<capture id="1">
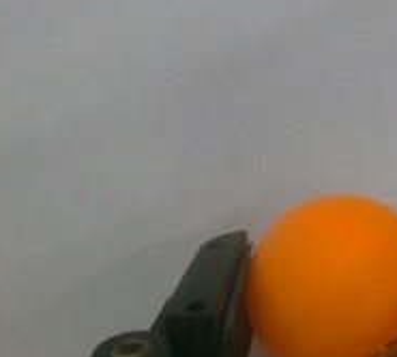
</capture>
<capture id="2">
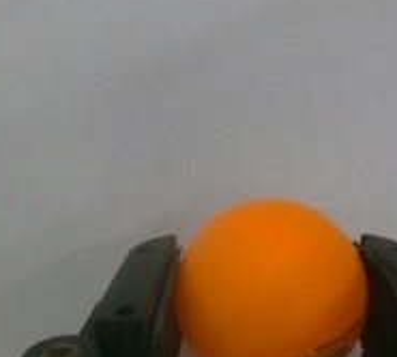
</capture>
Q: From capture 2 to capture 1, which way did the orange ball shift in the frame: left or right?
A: right
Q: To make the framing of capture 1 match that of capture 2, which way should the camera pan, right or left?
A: right
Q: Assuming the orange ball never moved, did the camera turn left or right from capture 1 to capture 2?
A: right
